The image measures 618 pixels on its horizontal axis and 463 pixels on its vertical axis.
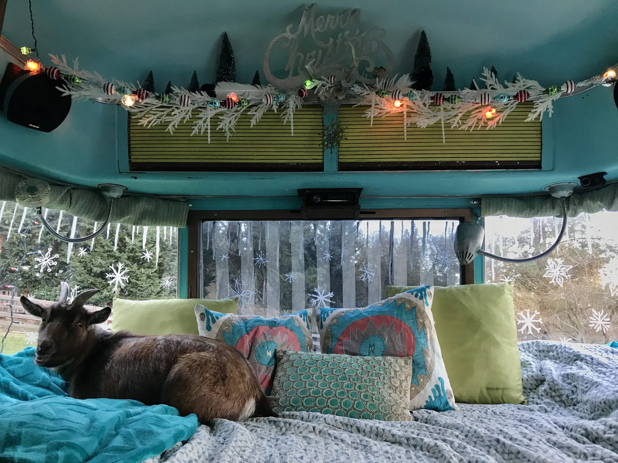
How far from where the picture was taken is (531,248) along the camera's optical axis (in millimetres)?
2576

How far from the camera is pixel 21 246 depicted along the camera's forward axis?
7.16 ft

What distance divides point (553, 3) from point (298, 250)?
5.75 feet

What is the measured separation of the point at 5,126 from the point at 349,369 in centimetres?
168

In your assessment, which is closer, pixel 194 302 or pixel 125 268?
pixel 194 302

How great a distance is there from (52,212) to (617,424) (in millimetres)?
2709

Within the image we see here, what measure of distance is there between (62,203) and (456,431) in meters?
2.11

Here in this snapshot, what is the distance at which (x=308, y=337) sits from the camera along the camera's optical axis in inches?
76.3

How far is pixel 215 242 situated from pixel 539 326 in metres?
2.08

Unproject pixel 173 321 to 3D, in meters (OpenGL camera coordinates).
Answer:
(-0.68, -0.46, -2.08)

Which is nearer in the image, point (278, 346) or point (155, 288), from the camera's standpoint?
point (278, 346)

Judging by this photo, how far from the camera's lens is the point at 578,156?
79.0 inches

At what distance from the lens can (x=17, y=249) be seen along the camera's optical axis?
2170 millimetres

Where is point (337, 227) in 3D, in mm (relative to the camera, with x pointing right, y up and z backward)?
(180, 28, -2578)

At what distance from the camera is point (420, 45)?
192 centimetres

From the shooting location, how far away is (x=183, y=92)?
1898 mm

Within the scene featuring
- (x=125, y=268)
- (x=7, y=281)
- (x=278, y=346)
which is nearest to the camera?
(x=278, y=346)

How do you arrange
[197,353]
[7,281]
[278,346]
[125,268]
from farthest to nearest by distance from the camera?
[125,268] > [7,281] > [278,346] > [197,353]

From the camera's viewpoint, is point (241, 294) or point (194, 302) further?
point (241, 294)

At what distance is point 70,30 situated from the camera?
1.79 metres

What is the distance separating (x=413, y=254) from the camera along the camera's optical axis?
256 cm

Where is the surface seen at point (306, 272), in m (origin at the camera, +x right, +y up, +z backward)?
(-0.01, -0.26, -2.54)

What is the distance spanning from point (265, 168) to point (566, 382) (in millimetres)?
1664
